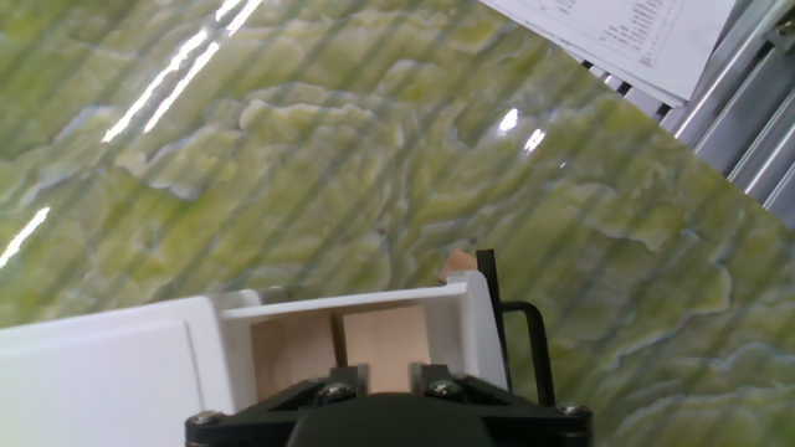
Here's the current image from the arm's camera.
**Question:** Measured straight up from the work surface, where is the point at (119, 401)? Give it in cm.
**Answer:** About 20.1 cm

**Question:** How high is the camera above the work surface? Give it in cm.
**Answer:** About 49.3 cm

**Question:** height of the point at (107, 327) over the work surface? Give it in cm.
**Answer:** About 20.1 cm

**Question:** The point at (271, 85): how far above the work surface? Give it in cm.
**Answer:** About 0.0 cm

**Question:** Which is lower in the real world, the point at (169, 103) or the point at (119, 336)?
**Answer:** The point at (169, 103)

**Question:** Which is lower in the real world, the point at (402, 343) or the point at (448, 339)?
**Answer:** The point at (448, 339)

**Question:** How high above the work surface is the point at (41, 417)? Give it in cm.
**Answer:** About 20.0 cm

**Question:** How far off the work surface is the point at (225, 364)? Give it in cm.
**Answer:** About 19.8 cm

